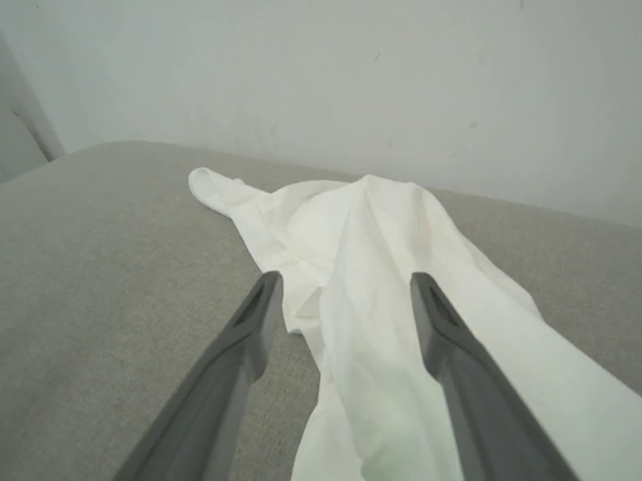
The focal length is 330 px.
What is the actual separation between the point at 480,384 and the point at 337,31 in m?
0.554

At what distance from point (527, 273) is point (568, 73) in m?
0.315

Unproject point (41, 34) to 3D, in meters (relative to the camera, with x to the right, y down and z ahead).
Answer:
(-0.633, -0.467, 0.799)

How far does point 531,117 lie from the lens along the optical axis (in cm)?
44.2

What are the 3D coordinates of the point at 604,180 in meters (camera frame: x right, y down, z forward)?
(0.405, -0.088, 0.436)

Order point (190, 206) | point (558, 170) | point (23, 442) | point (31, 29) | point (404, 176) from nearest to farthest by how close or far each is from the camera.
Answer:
point (23, 442) < point (190, 206) < point (558, 170) < point (404, 176) < point (31, 29)

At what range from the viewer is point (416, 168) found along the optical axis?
562 millimetres

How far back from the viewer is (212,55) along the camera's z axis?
2.054 feet

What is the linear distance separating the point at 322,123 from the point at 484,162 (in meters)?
0.281

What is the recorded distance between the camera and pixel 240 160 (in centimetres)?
49.9

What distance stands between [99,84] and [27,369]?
790mm

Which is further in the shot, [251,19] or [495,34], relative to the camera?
[251,19]

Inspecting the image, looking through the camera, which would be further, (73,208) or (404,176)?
(404,176)

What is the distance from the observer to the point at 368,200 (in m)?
0.231

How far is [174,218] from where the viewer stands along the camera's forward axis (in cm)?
35.2

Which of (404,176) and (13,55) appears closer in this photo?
(404,176)

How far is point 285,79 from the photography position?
58.6 cm

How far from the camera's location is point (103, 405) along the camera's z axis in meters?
0.196

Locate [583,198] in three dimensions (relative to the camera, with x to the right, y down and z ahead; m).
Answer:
(0.393, -0.065, 0.462)

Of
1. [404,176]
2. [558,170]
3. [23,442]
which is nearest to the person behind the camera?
[23,442]

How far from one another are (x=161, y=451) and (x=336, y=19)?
56.8 cm

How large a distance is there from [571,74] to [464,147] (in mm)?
157

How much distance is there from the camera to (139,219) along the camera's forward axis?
1.176 feet
